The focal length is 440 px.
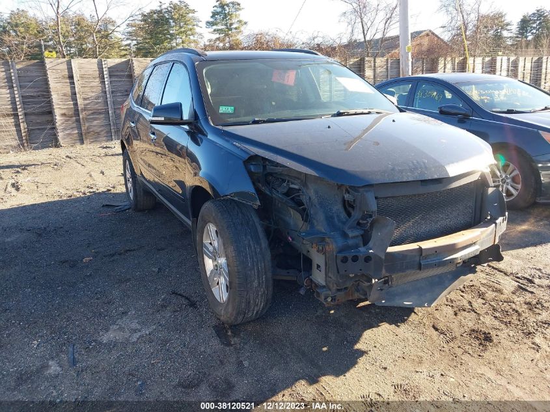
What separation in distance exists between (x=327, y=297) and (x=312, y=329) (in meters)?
0.67

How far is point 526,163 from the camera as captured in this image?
17.9ft

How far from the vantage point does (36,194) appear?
7387mm

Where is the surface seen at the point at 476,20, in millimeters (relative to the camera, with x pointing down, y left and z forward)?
(-10865, -11780, 25781)

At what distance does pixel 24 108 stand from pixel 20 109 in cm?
12

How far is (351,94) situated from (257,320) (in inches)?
90.5

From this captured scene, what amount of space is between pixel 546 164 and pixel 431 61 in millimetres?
13169

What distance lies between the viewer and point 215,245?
10.7 ft

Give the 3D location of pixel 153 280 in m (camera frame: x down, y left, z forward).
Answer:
(0.69, 1.12, 4.08)

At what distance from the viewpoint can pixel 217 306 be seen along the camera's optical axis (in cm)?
322

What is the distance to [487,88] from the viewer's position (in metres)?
6.43

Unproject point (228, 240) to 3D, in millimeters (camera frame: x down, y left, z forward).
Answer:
(228, 306, 2910)

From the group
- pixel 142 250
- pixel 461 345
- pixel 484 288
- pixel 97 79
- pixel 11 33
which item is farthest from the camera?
pixel 11 33

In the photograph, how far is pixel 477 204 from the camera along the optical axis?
3.12 meters

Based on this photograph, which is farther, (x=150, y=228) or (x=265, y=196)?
(x=150, y=228)

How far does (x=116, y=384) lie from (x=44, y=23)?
18280mm

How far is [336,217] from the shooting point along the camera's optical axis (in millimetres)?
2650

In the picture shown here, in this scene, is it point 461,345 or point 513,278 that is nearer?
point 461,345

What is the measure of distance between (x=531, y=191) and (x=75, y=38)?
61.1 ft

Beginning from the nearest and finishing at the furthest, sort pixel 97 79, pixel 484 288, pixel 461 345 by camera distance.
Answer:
pixel 461 345, pixel 484 288, pixel 97 79

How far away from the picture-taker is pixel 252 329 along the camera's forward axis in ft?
10.5

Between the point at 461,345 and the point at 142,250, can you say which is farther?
the point at 142,250

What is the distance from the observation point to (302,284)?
280 cm
